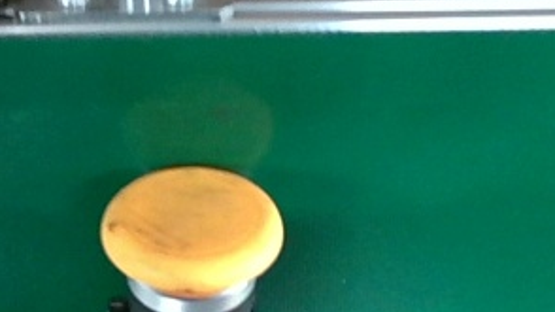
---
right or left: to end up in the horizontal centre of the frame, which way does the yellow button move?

right

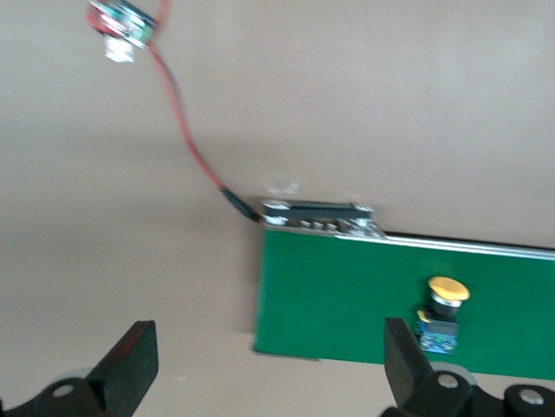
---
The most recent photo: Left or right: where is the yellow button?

right

